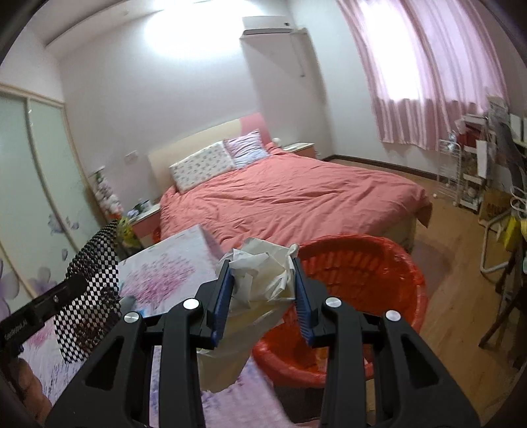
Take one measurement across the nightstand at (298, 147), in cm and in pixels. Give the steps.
Real size ≈ 36.9 cm
Endpoints: (287, 145), (315, 151)
Size in pixels = √((315 − 287)² + (151 − 145)²) = 29 px
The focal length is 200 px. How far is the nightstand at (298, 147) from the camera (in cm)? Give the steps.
Distance = focal length × real size ÷ size in pixels = 200 × 36.9 ÷ 29 = 254.5 cm
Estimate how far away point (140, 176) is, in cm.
205.5
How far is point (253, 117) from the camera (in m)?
2.328
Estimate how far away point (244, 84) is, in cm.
220.8
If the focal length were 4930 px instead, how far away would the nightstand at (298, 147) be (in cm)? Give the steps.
Distance = focal length × real size ÷ size in pixels = 4930 × 36.9 ÷ 29 = 6273.0 cm
